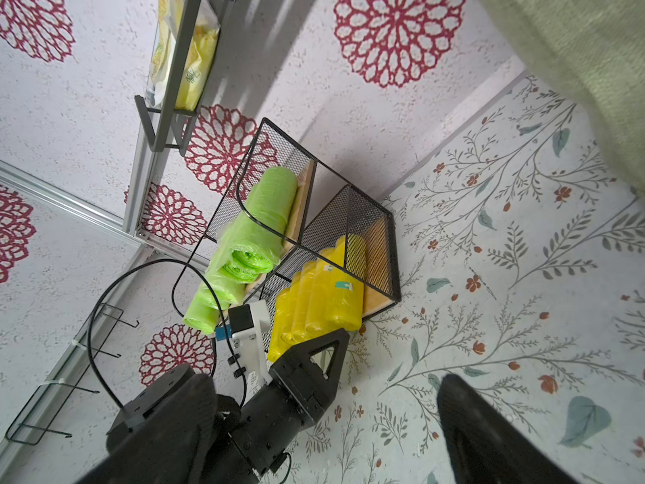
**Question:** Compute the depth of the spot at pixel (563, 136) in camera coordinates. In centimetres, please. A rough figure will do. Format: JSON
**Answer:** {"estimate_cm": 27}

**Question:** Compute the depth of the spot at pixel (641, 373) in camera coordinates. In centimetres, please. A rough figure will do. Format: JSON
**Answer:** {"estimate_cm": 16}

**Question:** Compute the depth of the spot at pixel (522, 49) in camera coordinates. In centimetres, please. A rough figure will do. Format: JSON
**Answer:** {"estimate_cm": 17}

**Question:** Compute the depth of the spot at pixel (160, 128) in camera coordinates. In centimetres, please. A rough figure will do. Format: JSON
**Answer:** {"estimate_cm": 38}

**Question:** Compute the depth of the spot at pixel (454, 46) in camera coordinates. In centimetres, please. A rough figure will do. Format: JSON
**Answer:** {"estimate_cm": 38}

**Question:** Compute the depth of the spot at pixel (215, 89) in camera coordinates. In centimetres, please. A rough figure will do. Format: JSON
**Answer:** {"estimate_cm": 47}

